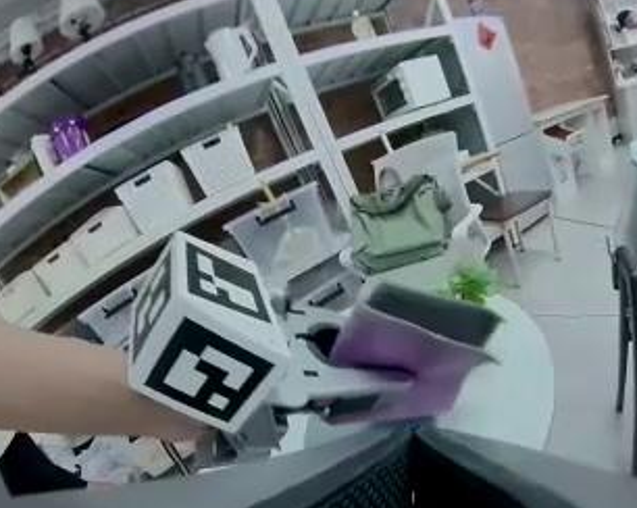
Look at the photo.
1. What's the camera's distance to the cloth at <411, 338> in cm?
20.8 centimeters, roughly.
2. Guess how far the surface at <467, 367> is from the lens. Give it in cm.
Around 22.2 centimeters.
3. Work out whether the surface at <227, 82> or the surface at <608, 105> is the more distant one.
The farther one is the surface at <608, 105>.
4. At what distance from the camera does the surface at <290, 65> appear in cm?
It's roughly 135.0 centimeters from the lens.
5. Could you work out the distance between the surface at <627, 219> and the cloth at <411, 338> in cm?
Somewhere around 58.2 centimeters.
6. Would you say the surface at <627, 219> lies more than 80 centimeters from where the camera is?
no
